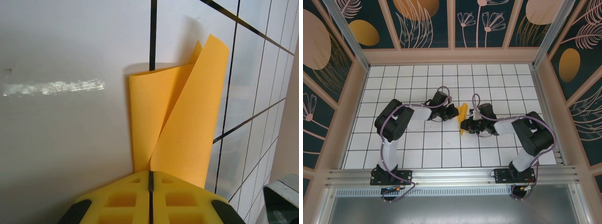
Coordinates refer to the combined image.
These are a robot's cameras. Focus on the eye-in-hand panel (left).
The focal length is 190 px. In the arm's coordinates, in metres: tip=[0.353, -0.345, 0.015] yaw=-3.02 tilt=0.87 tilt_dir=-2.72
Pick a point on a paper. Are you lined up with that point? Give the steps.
Paper: pixel (187, 121)
Spot straight below the gripper: (144, 176)
Error right in the image ≈ 0.022 m
Error up in the image ≈ 0.026 m
Image right, in the arm's axes = (cos(yaw), sin(yaw)) = (cos(-3.02), sin(-3.02)) = (-0.993, -0.121)
Image up, in the arm's axes = (-sin(yaw), cos(yaw)) = (0.121, -0.993)
Move = error right × image right + error up × image up = 0.022 × (-0.993, -0.121) + 0.026 × (0.121, -0.993) = (-0.019, -0.028) m
New position = tip + move = (0.353, -0.345) + (-0.019, -0.028) = (0.334, -0.373) m
Length of the move = √((-0.019)² + (-0.028)²) = 0.034 m
Lined up (within 0.02 m)? 0.034 ≥ 0.02, so no
